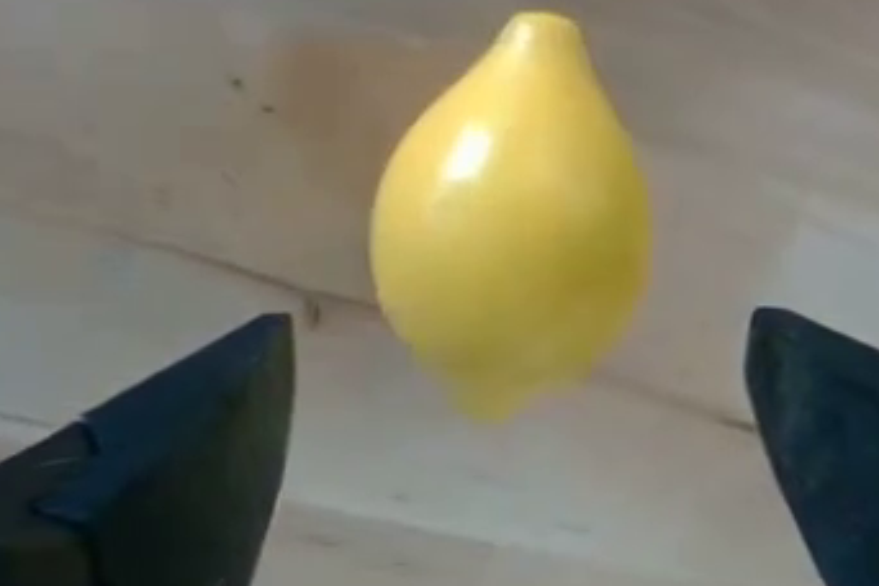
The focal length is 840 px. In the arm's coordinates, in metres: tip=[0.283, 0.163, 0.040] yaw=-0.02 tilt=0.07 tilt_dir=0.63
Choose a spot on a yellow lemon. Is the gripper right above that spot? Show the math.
Yellow lemon: at (510, 217)
Going straight down, the gripper lands at: (530, 318)
Offset right in the image ≈ -0.002 m
Offset up in the image ≈ 0.016 m
Image right, in the arm's axes = (cos(yaw), sin(yaw)) = (cos(-0.02), sin(-0.02)) = (1.000, -0.020)
Image up, in the arm's axes = (-sin(yaw), cos(yaw)) = (0.020, 1.000)
Move = offset right × image right + offset up × image up = -0.002 × (1.000, -0.020) + 0.016 × (0.020, 1.000) = (-0.002, 0.016) m
Goal = tip + move = (0.283, 0.163) + (-0.002, 0.016) = (0.281, 0.179) m
Distance to move = √((-0.002)² + 0.016²) = 0.016 m
Lined up (within 0.02 m)? 0.016 < 0.02, so yes
